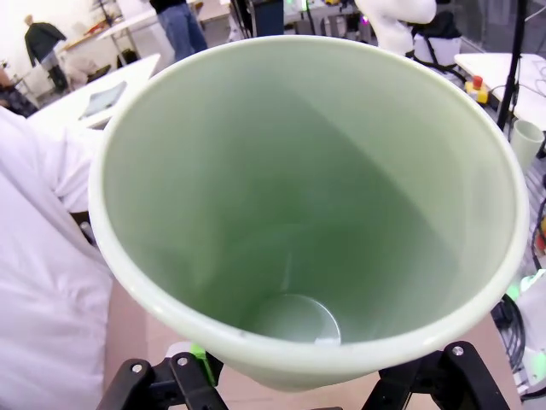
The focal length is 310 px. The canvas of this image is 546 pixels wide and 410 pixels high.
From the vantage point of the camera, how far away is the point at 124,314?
453mm

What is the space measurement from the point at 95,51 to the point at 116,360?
3868mm

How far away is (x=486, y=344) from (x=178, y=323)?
0.43m

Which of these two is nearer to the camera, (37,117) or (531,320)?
(531,320)

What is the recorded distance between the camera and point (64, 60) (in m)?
2.72

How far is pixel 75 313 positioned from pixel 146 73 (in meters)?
1.15

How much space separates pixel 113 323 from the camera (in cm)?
44.5

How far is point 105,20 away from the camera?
3025mm

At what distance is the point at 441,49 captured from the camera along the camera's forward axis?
73.77 inches

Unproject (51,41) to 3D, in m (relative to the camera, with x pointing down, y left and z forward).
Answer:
(-2.212, 2.790, 2.570)

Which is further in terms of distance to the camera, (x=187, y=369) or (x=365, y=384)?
(x=365, y=384)

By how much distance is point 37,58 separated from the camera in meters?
2.57

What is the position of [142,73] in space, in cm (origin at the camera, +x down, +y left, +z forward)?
(-66.8, 61.0, 118.7)

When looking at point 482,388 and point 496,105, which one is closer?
point 482,388

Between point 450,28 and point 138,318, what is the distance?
2724 millimetres

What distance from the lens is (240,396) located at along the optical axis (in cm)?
35.1

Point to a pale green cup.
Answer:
(299,206)

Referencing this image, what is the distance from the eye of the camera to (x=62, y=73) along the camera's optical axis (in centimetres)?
290.3
